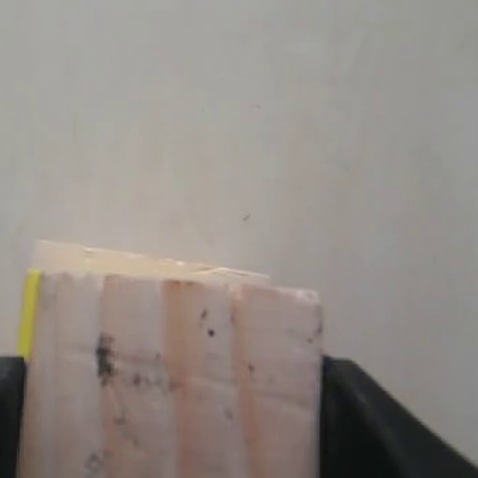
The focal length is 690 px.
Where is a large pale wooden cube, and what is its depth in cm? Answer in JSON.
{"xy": [136, 439], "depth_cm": 8.8}
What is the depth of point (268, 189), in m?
0.317
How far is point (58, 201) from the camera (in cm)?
30.8
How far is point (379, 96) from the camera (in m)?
0.329
